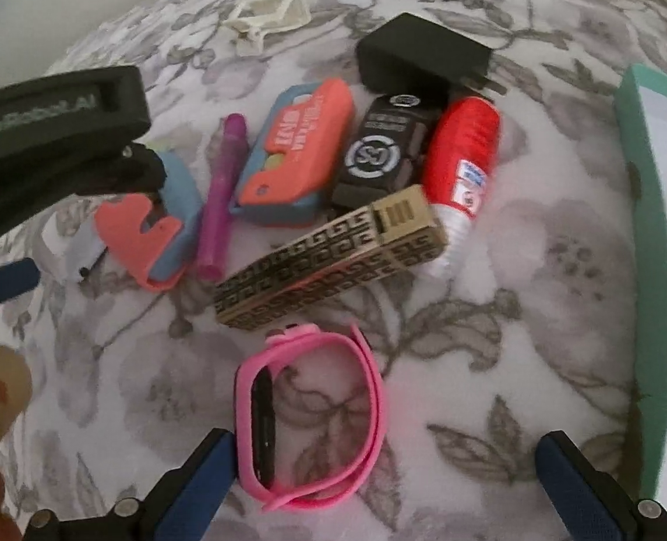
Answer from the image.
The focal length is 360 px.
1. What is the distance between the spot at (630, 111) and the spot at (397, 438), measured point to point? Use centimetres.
It comes to 17.3 centimetres.
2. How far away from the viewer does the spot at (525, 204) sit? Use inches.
4.9 inches, roughly.
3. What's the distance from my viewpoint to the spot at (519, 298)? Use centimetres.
The spot at (519, 298) sits about 11.3 centimetres away.
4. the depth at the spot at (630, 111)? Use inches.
Close to 4.3 inches.
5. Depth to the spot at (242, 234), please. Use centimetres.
Close to 15.1 centimetres.
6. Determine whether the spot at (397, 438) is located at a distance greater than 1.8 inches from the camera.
yes
